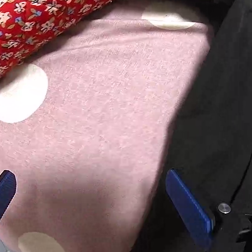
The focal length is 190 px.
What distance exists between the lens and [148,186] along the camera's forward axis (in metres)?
0.172

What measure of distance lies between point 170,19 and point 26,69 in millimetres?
187

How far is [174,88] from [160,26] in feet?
0.256

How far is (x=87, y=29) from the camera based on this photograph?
205 millimetres

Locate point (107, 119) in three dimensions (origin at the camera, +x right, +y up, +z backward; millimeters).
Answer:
(-18, 6, -184)

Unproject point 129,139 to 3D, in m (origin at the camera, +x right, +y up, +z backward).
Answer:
(0.004, -0.013, -0.180)

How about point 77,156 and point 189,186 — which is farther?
point 77,156

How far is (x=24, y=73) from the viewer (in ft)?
0.647

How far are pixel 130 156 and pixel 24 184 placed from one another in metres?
0.119

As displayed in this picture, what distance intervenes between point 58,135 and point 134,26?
0.154 metres

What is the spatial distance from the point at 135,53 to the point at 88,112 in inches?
3.30

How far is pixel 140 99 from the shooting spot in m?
0.188

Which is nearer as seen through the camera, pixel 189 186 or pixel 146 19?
pixel 189 186

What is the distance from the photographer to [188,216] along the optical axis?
0.273 ft

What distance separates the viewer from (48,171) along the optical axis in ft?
0.585

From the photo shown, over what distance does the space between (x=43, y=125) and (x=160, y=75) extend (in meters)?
0.136

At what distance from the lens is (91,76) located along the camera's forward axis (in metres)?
0.194

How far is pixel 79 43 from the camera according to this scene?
0.663 feet

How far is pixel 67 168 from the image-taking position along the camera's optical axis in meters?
0.178

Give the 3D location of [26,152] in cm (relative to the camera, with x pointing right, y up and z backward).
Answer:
(-10.7, -3.0, -18.3)

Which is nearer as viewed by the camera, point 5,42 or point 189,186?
point 189,186
